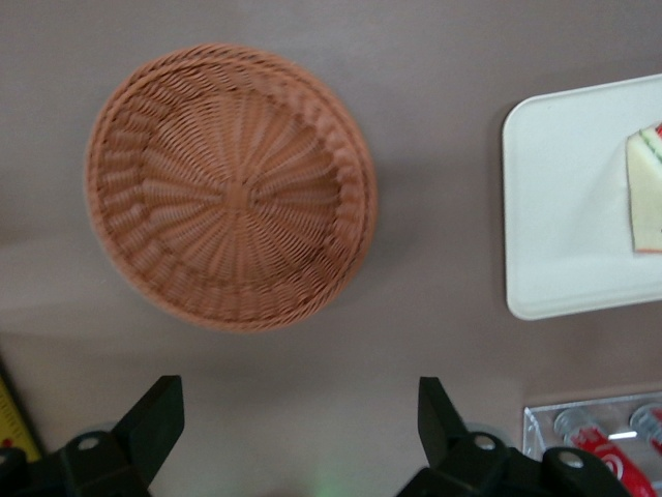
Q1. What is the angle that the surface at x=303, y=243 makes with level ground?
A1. 6°

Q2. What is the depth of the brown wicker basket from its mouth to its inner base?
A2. 4.7 cm

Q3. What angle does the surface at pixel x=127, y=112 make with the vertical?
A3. 31°

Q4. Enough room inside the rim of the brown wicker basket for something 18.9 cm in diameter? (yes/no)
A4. yes

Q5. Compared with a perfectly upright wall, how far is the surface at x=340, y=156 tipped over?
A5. 31°

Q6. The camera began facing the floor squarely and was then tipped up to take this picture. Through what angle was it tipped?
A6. 20°

